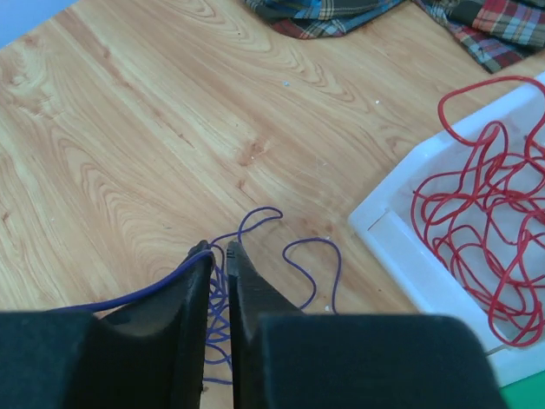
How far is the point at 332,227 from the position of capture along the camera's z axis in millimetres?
284

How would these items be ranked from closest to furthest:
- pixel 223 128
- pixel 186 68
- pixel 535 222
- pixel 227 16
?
pixel 535 222, pixel 223 128, pixel 186 68, pixel 227 16

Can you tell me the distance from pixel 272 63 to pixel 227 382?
1.142 ft

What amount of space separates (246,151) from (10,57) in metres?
0.311

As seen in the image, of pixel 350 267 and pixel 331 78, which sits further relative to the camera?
pixel 331 78

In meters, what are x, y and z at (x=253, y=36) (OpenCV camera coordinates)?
(-0.020, -0.173, 0.381)

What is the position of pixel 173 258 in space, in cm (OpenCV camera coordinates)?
(-7.6, 4.1, 27.9)

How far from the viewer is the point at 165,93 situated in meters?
0.354

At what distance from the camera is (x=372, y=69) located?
0.351 meters

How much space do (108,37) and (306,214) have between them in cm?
30.4

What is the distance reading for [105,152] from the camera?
32.7 centimetres

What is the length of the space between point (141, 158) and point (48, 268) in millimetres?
119

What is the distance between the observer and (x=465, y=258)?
0.259 m

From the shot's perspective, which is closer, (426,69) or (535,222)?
(535,222)

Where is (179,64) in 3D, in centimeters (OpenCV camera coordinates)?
(-9.5, -14.2, 37.0)

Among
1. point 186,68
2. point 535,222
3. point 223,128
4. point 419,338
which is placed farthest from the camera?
point 186,68

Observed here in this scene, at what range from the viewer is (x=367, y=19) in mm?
367

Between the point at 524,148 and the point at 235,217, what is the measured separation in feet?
0.637

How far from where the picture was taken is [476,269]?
10.09 inches

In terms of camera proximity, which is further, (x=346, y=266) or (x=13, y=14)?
(x=13, y=14)

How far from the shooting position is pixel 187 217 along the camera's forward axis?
11.56 inches

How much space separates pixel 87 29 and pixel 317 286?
15.01 inches

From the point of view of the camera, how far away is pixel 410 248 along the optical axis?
23.0 centimetres
